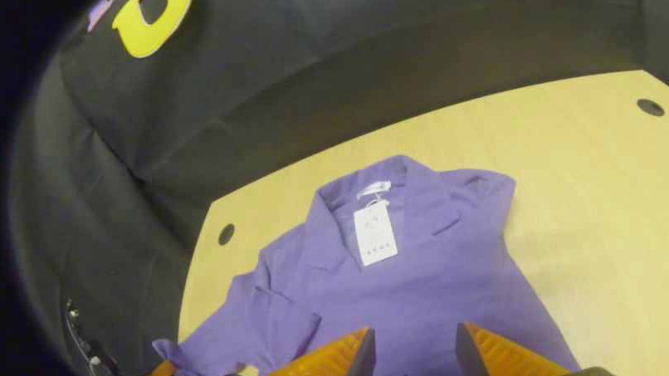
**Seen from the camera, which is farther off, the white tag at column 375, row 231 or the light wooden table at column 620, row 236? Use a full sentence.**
Of the white tag at column 375, row 231 and the light wooden table at column 620, row 236, the one farther from the camera is the white tag.

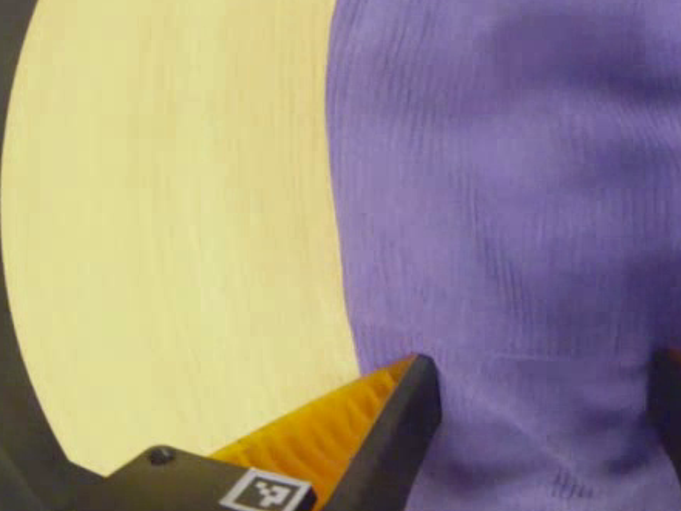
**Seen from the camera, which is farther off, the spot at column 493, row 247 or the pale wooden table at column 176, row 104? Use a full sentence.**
Of the spot at column 493, row 247 and the pale wooden table at column 176, row 104, the one farther from the camera is the pale wooden table at column 176, row 104.

